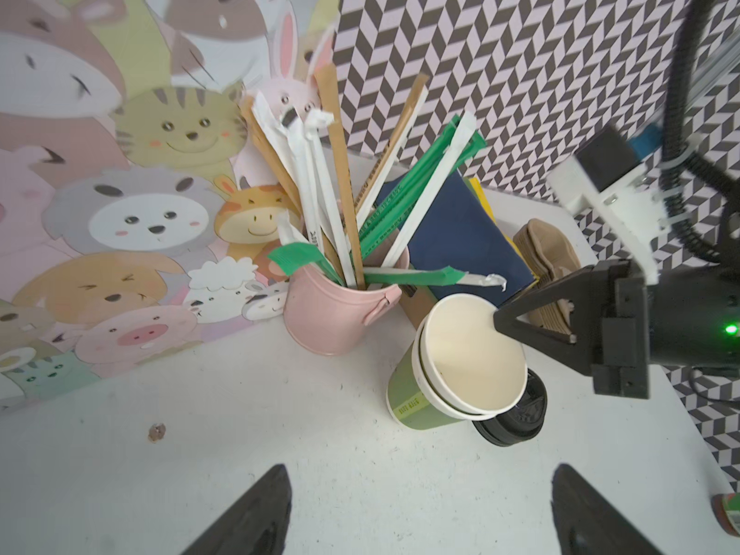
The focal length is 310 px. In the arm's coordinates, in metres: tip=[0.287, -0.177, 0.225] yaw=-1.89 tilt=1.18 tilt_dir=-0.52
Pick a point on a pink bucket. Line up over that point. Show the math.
Pink bucket: pixel (330, 313)
Going straight down, the gripper lands at: (291, 523)
Gap right in the picture ≈ -0.010 m, ignoring height (the point only appears right of the landing spot because of the viewpoint)
Gap up in the picture ≈ 0.133 m
Picture right, in the arm's axes = (cos(yaw), sin(yaw)) = (cos(-1.89), sin(-1.89)) = (-0.314, -0.949)
Picture up, in the arm's axes = (-sin(yaw), cos(yaw)) = (0.949, -0.314)
Move = gap right × picture right + gap up × picture up = -0.010 × (-0.314, -0.949) + 0.133 × (0.949, -0.314) = (0.129, -0.032) m
Goal = tip + move = (0.287, -0.177) + (0.129, -0.032) = (0.416, -0.209) m
Distance to move = √(0.129² + (-0.032)²) = 0.133 m
Lined up before the move (within 0.02 m)? 0.133 ≥ 0.02, so no
